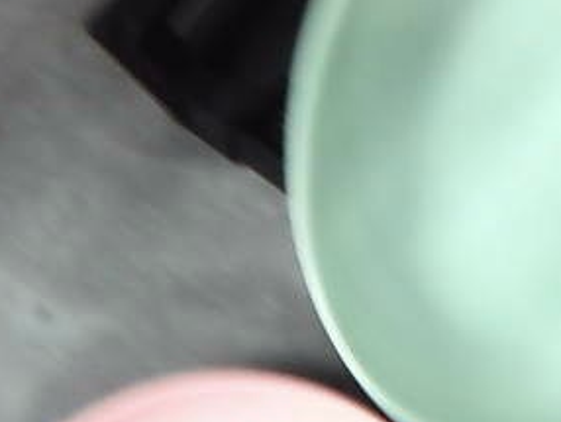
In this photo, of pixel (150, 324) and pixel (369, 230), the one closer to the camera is pixel (369, 230).
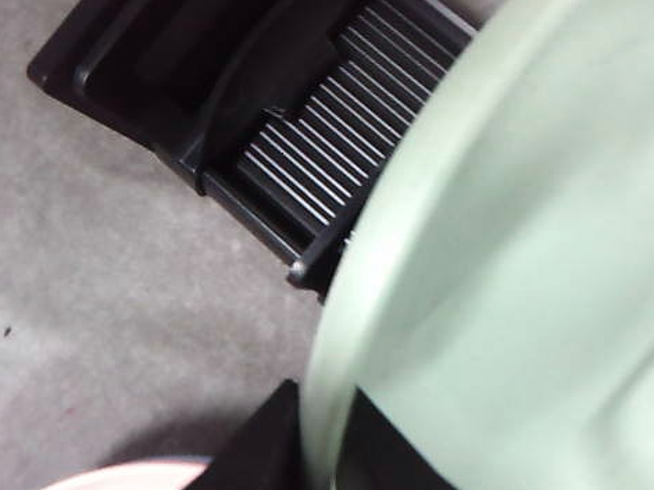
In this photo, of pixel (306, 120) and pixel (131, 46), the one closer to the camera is pixel (131, 46).
